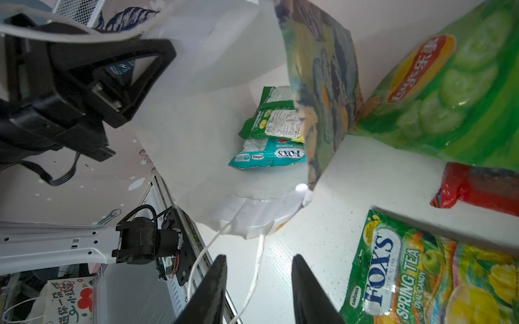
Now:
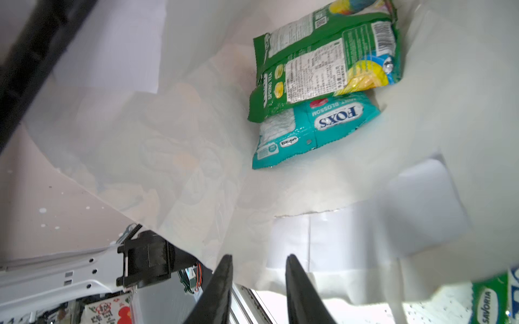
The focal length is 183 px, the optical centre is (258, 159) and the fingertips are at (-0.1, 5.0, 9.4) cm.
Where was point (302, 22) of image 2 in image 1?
[292, 90]
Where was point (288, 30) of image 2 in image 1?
[283, 91]
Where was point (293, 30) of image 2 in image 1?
[286, 92]
